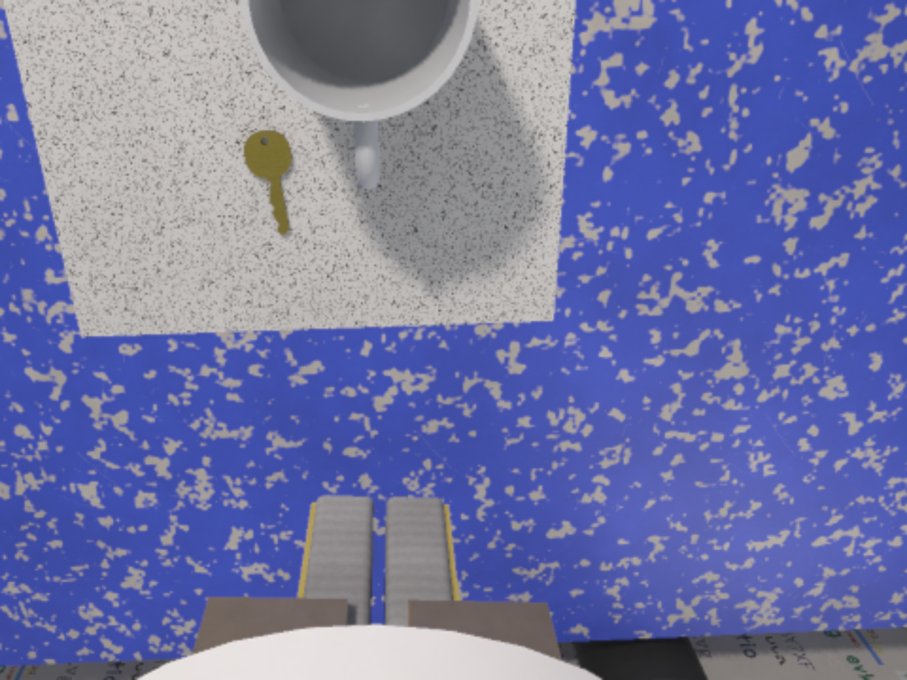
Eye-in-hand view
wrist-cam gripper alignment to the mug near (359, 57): 13 millimetres to the left, 49 millimetres up
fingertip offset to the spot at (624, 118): 121 millimetres to the right, 20 millimetres up, 298 millimetres forward
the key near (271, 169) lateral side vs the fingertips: Left
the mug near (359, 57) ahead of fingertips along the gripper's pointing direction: 292 millimetres
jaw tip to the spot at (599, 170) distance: 319 millimetres
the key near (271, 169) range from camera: 395 millimetres
